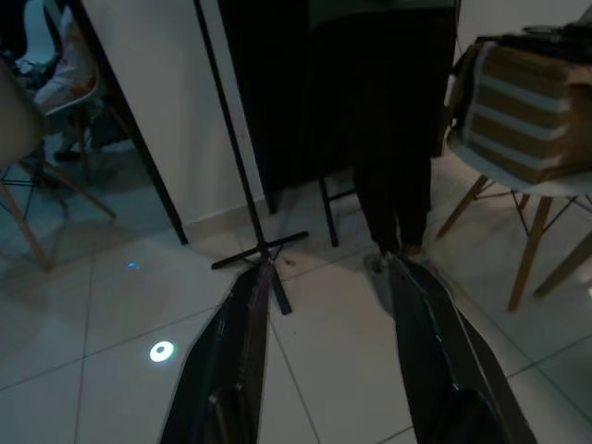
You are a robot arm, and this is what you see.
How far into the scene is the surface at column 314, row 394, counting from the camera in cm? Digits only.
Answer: 94.0
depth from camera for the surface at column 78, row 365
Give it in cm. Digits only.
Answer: 106.6
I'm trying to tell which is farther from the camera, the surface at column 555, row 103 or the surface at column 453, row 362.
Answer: surface at column 555, row 103
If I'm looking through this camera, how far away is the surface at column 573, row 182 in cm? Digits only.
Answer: 83.5
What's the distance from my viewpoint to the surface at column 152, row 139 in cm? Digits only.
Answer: 114.3
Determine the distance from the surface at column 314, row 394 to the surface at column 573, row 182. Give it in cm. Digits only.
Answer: 77.4
